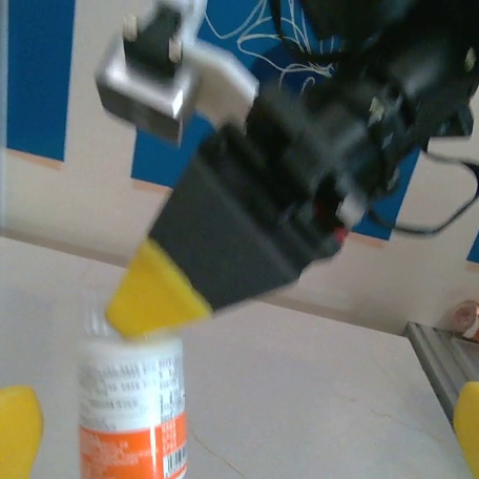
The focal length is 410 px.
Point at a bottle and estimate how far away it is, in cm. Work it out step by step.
Pixel: (130, 380)
Edge pixels: (79, 408), (184, 405)
Apparent size = sqrt((184 - 79)**2 + (408 - 405)**2) = 105 px
Actual size ~ 4.2 cm
Distance from the camera = focal length * actual size / apparent size = 410 * 4.2 / 105 = 16.4 cm
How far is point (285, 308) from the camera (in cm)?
63.6
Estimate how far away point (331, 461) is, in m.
0.372
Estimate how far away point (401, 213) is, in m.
0.630
